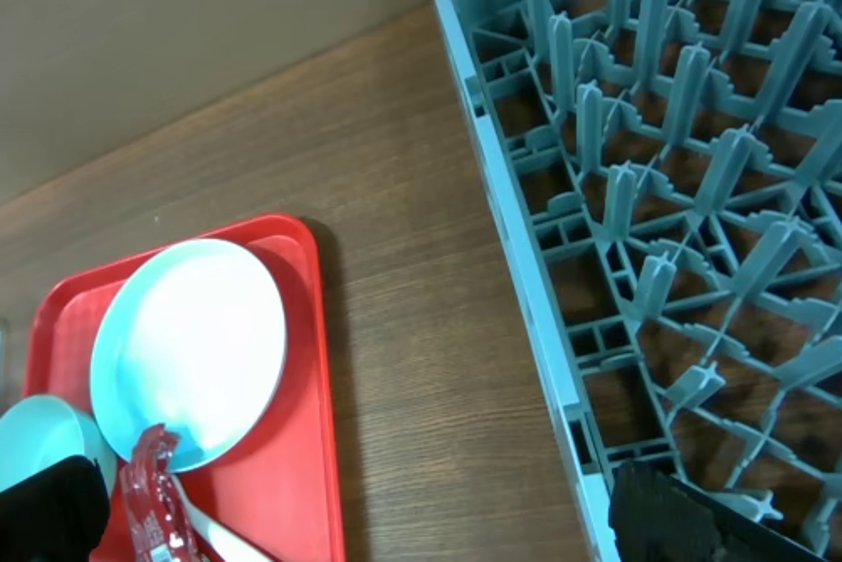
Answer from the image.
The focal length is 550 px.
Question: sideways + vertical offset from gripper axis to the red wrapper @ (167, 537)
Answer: Shift 5.1 in left and 9.4 in down.

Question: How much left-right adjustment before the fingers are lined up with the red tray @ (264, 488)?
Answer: About 2.5 in left.

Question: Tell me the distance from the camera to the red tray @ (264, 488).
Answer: 15.1 in from the camera.

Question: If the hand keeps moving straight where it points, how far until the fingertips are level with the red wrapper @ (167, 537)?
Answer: Still 7.5 in.

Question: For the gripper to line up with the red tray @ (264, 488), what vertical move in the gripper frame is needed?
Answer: The red tray @ (264, 488) is 8.6 in down.

